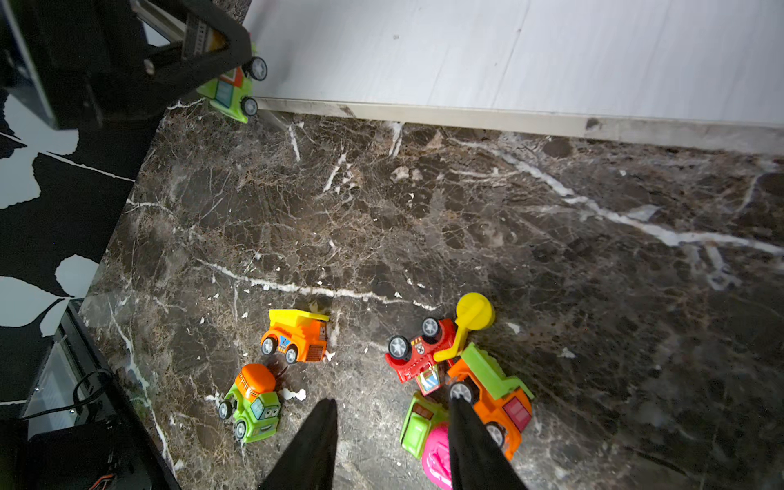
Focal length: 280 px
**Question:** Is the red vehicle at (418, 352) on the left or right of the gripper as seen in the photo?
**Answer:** The red vehicle at (418, 352)? right.

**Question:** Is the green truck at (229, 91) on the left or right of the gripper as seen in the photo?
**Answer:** The green truck at (229, 91)? left.

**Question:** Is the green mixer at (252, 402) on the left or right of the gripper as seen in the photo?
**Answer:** The green mixer at (252, 402)? left.

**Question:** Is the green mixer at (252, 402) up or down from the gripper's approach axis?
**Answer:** In the end effector's frame, pointing straight at the green mixer at (252, 402) requires the gripper to move down.

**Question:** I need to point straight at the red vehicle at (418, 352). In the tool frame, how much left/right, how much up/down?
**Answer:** To line the gripper up with the red vehicle at (418, 352) in its own frame, it should move 0.7 inches right and 1.3 inches down.

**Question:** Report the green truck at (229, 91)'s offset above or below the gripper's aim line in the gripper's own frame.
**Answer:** The up/down offset of the green truck at (229, 91) from the tool axis, in the tool frame, is 3.8 inches up.

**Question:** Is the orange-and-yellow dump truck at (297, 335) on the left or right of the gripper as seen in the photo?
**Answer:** The orange-and-yellow dump truck at (297, 335)? left.

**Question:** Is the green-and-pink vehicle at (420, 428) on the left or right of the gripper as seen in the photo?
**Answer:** The green-and-pink vehicle at (420, 428)? right.

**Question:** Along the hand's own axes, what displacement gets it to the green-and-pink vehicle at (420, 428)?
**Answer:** Using the gripper's own axes, the move from the fingertips to the green-and-pink vehicle at (420, 428) is 0.7 inches right, 2.4 inches down and 1.3 inches forward.

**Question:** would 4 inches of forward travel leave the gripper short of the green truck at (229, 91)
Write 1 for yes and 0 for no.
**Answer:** 1

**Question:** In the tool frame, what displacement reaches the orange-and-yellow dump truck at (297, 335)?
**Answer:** Move 2.7 inches left, 2.3 inches down and 3.8 inches forward.

